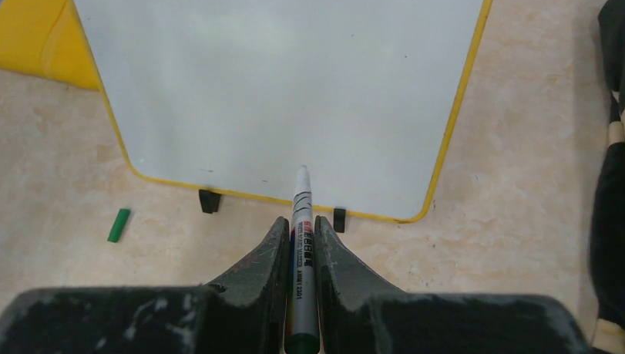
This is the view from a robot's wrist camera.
The spot at (540, 48) is at a depth of 45.5 centimetres.
Along the optical axis, the spot at (534, 123) lies beyond the spot at (349, 192) by 6.7 centimetres.
Between the spot at (540, 48) and the spot at (10, 46), the distance is 75.3 centimetres.
Of the two, the spot at (10, 46) and the spot at (423, 138), the one nearest the camera is the spot at (423, 138).
Measured from the camera, the spot at (479, 173) is 40.1 centimetres away.
The real-world distance between the spot at (68, 62) and the spot at (479, 173) is approximately 56.5 centimetres.
In the real scene, the spot at (423, 138) and the spot at (349, 192) are separated by 9.5 centimetres, point to point.
